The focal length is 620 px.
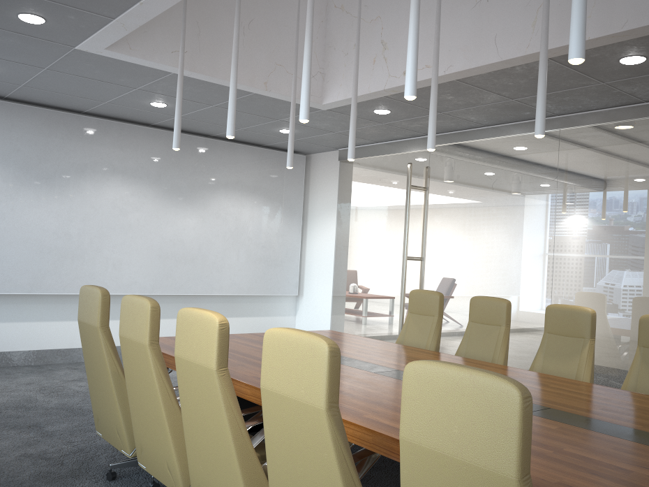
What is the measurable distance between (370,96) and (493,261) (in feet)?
8.91

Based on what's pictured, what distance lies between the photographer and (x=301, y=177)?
10915 mm

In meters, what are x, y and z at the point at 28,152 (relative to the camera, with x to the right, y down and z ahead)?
(-3.87, -1.19, 8.09)

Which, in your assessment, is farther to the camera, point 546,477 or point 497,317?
point 497,317

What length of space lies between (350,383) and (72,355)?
6042mm

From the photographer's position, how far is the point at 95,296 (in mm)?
4180

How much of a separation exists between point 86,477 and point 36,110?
5.43 meters

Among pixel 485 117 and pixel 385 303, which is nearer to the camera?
pixel 485 117

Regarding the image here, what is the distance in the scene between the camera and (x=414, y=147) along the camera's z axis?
29.8 feet

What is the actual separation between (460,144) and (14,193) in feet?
19.5

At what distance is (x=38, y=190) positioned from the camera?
817 centimetres

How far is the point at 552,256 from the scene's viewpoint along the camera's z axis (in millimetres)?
7310

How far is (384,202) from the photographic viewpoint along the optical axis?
9538 mm

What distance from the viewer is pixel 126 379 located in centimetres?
387

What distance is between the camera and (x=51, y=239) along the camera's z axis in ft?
27.2

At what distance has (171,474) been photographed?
3.60 m

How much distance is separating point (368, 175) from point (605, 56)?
16.3ft

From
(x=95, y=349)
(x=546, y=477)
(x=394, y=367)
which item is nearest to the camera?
(x=546, y=477)

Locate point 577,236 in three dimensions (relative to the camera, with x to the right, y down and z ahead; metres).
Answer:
(2.89, -0.08, 7.08)

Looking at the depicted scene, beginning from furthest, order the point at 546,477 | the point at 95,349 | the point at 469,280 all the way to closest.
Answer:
the point at 469,280, the point at 95,349, the point at 546,477

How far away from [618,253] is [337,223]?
473 centimetres

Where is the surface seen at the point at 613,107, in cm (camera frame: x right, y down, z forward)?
(316, -148, 679)

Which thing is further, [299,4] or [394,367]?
[299,4]
